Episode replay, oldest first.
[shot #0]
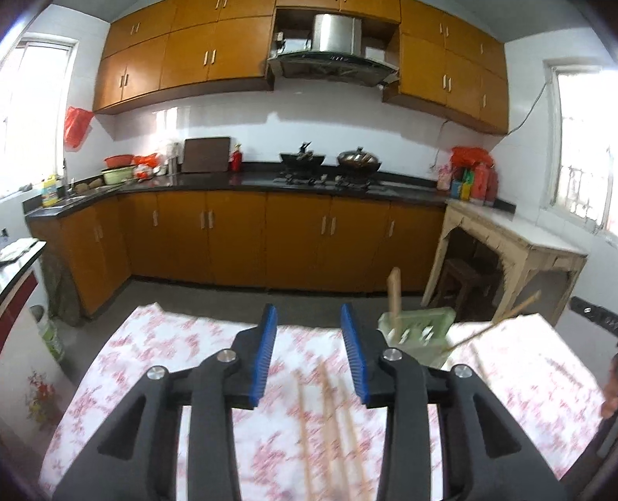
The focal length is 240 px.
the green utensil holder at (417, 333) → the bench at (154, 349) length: 0.47m.
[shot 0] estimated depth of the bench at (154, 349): 0.37m.
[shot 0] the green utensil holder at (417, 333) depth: 0.32m.
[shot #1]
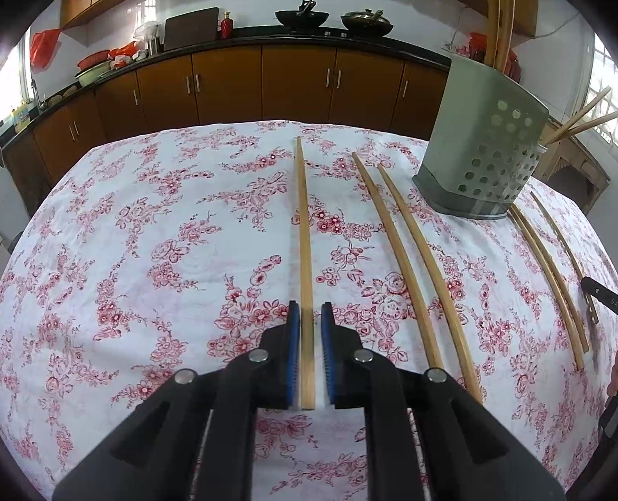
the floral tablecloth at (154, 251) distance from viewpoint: 0.15m.
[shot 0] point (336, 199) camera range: 1.39m.
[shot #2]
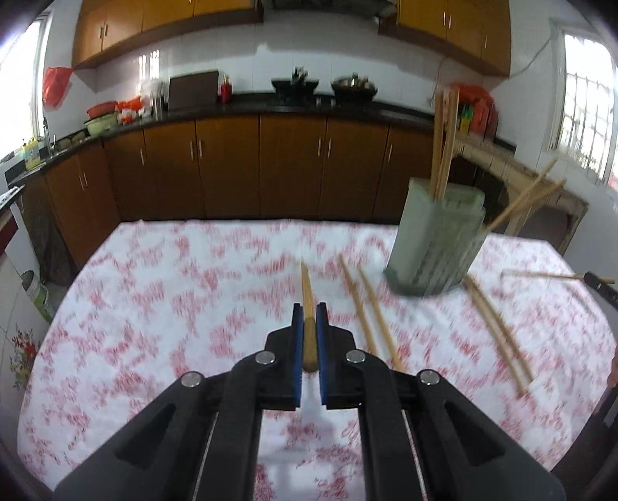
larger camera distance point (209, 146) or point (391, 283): Point (209, 146).
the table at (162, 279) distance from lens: 0.29m.
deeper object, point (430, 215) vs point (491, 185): Point (491, 185).
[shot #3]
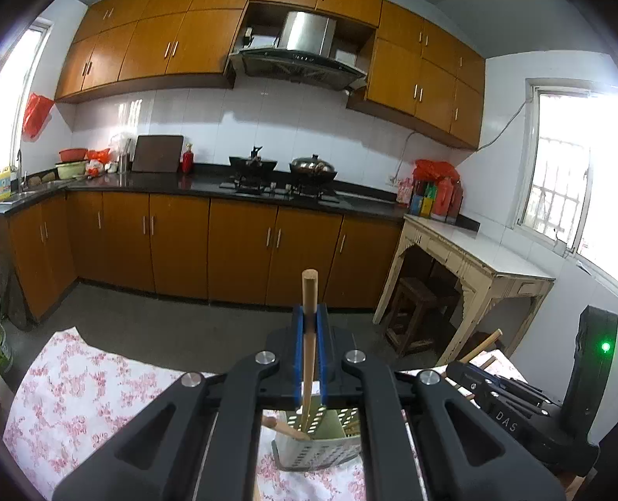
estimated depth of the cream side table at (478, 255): 0.84m.
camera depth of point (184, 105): 1.40m.
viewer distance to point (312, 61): 1.10m.
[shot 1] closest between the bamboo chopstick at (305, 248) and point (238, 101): The bamboo chopstick at (305, 248).
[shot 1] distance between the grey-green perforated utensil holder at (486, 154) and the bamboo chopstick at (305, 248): 0.17m.
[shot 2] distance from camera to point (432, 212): 0.23m.
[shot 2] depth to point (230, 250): 0.36m.
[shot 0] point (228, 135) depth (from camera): 1.71m.
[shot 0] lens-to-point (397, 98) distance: 1.42m.
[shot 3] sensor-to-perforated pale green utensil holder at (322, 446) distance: 0.19m.
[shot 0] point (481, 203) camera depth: 1.59m.
